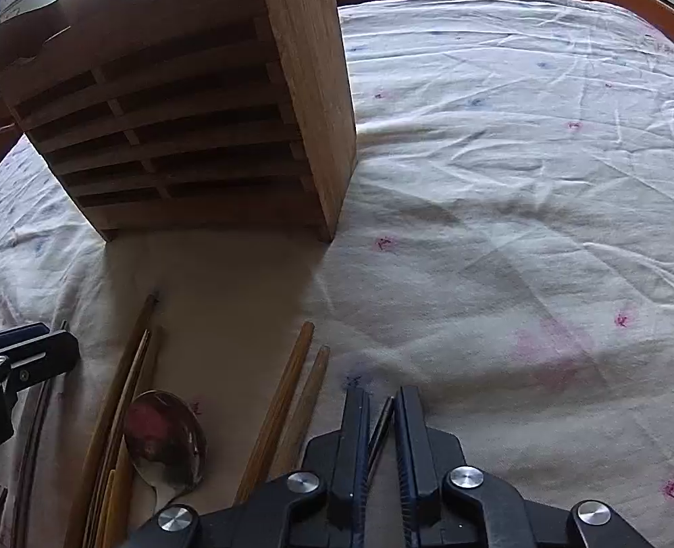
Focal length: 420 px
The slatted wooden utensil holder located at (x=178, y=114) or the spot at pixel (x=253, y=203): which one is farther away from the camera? The spot at pixel (x=253, y=203) is deeper.
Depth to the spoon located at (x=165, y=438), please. 116 mm, roughly.
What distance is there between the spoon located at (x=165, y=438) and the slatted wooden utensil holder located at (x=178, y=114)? The distance is about 110 mm.
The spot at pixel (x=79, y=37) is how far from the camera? 111 mm.
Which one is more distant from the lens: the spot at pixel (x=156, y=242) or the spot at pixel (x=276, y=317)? The spot at pixel (x=156, y=242) sits farther back.
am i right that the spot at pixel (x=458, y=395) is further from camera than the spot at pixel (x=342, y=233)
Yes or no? No
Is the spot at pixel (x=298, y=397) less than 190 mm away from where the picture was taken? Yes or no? Yes
